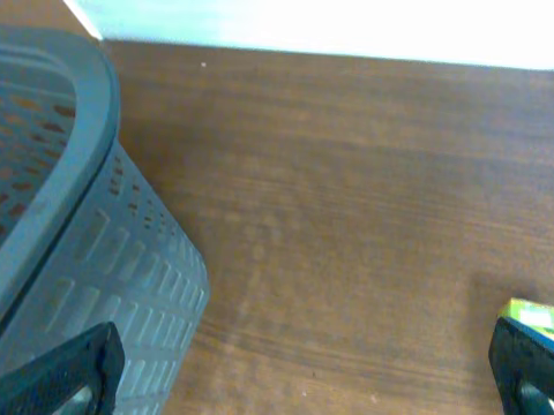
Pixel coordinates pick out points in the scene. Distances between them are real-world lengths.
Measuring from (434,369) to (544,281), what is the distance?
0.478ft

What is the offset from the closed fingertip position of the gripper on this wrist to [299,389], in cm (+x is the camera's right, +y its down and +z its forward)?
(1.5, 14.5, 27.1)

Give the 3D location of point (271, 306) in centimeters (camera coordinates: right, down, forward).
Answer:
(-0.5, 10.7, 40.7)

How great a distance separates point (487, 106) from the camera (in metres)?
0.459

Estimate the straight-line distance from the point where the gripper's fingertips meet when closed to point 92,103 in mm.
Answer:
144

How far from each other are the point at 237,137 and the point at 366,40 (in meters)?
0.226

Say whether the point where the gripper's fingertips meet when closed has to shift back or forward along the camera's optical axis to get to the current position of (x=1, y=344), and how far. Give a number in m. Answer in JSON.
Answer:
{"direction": "forward", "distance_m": 0.058}

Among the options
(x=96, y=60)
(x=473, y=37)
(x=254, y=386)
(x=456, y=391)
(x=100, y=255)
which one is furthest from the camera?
(x=473, y=37)

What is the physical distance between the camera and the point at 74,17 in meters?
0.650

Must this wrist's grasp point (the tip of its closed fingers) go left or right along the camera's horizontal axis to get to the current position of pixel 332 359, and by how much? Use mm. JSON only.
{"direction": "right", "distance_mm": 49}

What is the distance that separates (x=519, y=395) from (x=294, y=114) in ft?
1.540

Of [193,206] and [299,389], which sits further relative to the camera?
[193,206]

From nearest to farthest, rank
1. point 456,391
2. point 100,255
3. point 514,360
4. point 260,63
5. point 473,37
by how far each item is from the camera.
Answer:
point 514,360, point 100,255, point 456,391, point 473,37, point 260,63

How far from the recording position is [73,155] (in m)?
0.163

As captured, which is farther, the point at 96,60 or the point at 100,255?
the point at 100,255

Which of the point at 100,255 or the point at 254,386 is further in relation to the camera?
the point at 254,386

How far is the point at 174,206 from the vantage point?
48.7 cm

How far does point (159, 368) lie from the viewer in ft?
1.063

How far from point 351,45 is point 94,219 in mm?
456

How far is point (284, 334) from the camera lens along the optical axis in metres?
0.391

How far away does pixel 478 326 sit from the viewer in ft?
1.162

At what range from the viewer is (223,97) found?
1.818 ft

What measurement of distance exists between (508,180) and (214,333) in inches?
14.75

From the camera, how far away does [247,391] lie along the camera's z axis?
0.375 meters

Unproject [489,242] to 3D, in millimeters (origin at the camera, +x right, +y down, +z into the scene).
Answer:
(231, 38, 387)

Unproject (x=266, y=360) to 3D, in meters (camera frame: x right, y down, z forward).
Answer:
(-0.011, 0.156, 0.384)

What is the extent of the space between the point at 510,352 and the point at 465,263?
0.336 m
